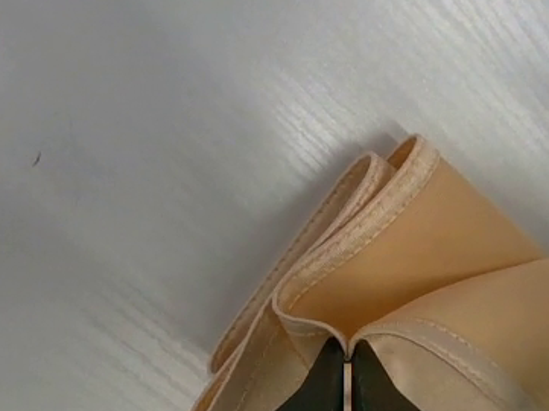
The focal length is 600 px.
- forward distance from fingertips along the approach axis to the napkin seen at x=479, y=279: 0.026 m
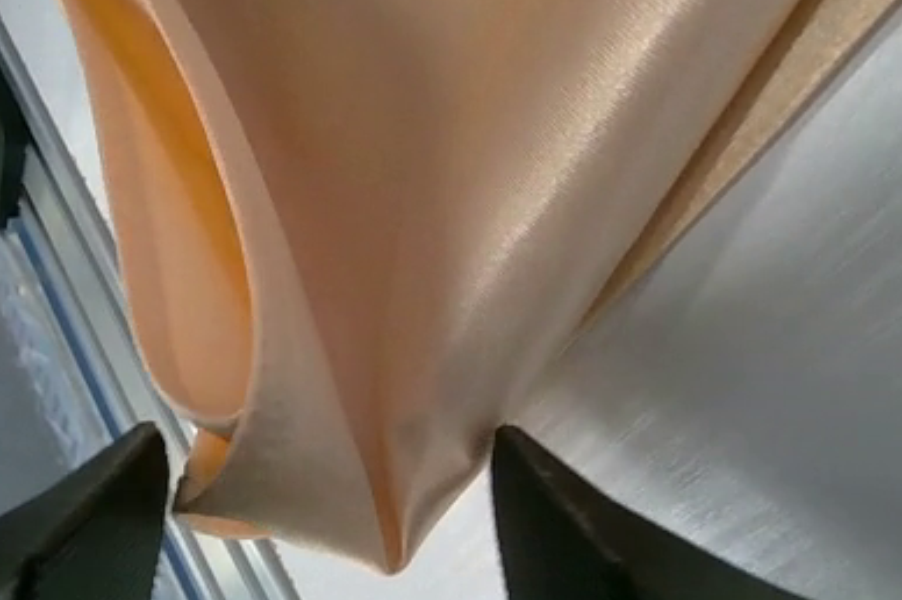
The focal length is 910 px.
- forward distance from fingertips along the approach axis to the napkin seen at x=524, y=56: 0.047 m
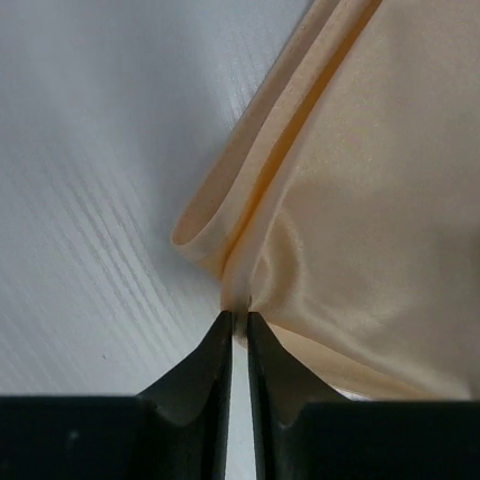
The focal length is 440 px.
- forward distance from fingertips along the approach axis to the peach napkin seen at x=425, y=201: 0.040 m
